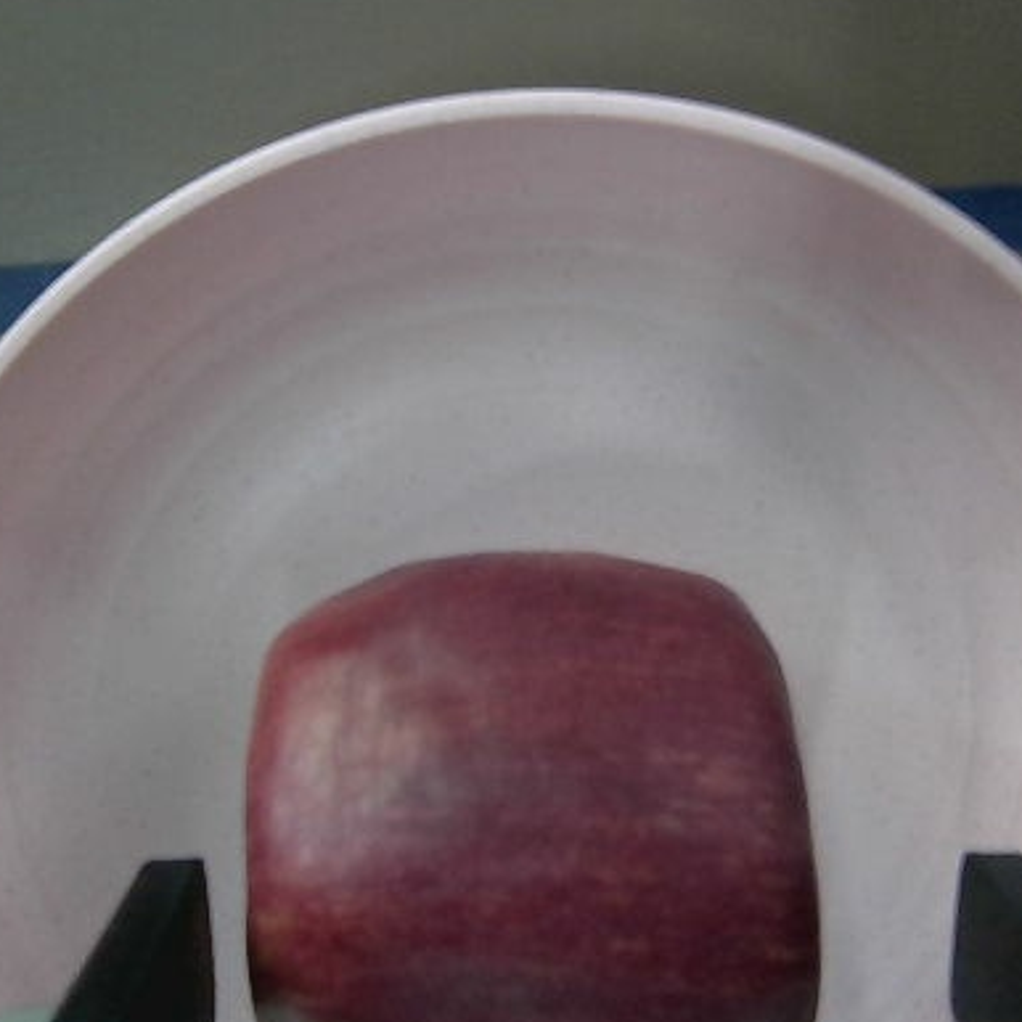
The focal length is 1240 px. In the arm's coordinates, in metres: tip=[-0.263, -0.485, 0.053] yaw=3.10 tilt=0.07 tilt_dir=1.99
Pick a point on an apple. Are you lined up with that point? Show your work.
Apple: at (530, 867)
Spot straight below the gripper: (579, 891)
Error right in the picture ~ -0.008 m
Error up in the picture ~ 0.020 m
Picture right, in the arm's axes = (cos(yaw), sin(yaw)) = (cos(3.10), sin(3.10)) = (-0.999, 0.042)
Picture up, in the arm's axes = (-sin(yaw), cos(yaw)) = (-0.042, -0.999)
Move = error right * picture right + error up * picture up = -0.008 * (-0.999, 0.042) + 0.020 * (-0.042, -0.999) = (0.007, -0.020) m
Target = tip + move = (-0.263, -0.485) + (0.007, -0.020) = (-0.256, -0.505) m
Length of the move = sqrt(0.007**2 + (-0.020)**2) = 0.021 m
Lined up (within 0.02 m)? 0.021 >= 0.02, so no
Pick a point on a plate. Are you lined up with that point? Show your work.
Plate: at (655, 329)
Spot straight below the gripper: (579, 891)
Error right in the picture ~ 0.014 m
Error up in the picture ~ 0.069 m
Picture right, in the arm's axes = (cos(yaw), sin(yaw)) = (cos(3.10), sin(3.10)) = (-0.999, 0.042)
Picture up, in the arm's axes = (-sin(yaw), cos(yaw)) = (-0.042, -0.999)
Move = error right * picture right + error up * picture up = 0.014 * (-0.999, 0.042) + 0.069 * (-0.042, -0.999) = (-0.017, -0.068) m
Target = tip + move = (-0.263, -0.485) + (-0.017, -0.068) = (-0.280, -0.553) m
Length of the move = sqrt((-0.017)**2 + (-0.068)**2) = 0.070 m
Lined up (within 0.02 m)? 0.070 >= 0.02, so no
